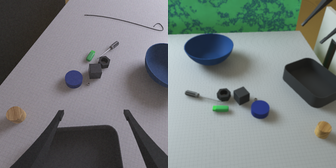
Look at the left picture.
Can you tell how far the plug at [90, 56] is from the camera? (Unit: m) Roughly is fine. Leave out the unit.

0.46

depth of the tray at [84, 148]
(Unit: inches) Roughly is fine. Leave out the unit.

13

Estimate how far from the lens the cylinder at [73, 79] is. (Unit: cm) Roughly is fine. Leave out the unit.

40

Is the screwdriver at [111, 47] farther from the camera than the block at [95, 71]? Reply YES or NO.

YES.

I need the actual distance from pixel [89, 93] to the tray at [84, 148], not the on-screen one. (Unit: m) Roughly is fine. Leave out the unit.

0.15

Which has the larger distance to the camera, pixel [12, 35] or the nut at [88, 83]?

pixel [12, 35]

